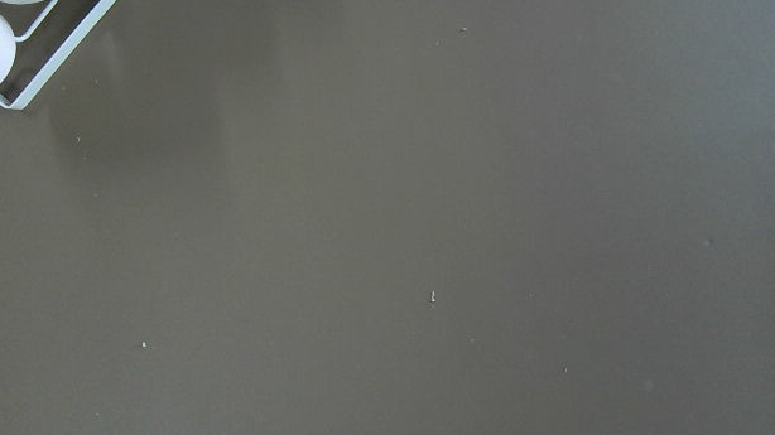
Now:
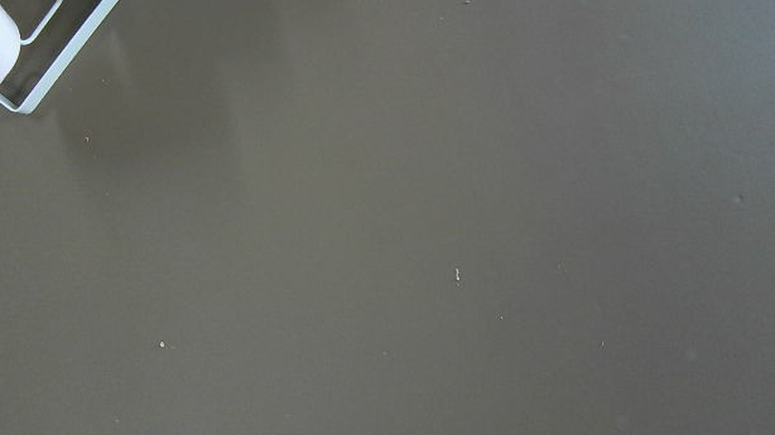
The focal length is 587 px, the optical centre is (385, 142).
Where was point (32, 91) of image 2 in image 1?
[25, 88]
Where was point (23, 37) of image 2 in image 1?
[17, 34]
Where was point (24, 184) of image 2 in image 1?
[14, 179]
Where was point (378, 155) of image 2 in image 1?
[365, 175]
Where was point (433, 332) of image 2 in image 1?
[406, 349]
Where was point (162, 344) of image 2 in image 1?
[143, 344]
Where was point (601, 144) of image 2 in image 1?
[582, 179]
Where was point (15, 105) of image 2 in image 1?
[8, 101]
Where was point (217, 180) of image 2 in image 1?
[206, 189]
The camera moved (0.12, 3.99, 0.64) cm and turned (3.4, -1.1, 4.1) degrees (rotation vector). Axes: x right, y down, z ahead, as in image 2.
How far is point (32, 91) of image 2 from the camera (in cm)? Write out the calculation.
Same point in image 1: (25, 88)
Lens distortion: small
Without the rotation = (25, 88) rotated by (-3.4, 1.1, -4.1) degrees = (40, 148)
Parallax in y = 148 - 91 = 57 px
Pixels from centre = 148 - 142 = 6 px
Depth = (focal length · move down - pixels from centre · move ahead) / parallax = (587 · 3.99 - 6 · 0.64) / 57 = (2342.13 - 3.84) / 57 = 2338.29 / 57 = 41.0 cm
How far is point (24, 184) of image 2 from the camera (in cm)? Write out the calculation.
Same point in image 1: (14, 179)
Lens distortion: small
Without the rotation = (14, 179) rotated by (-3.4, 1.1, -4.1) degrees = (32, 239)
Parallax in y = 239 - 184 = 55 px
Pixels from centre = 239 - 142 = 97 px
Depth = (focal length · move down - pixels from centre · move ahead) / parallax = (587 · 3.99 - 97 · 0.64) / 55 = (2342.13 - 62.08) / 55 = 2280.05 / 55 = 41.5 cm
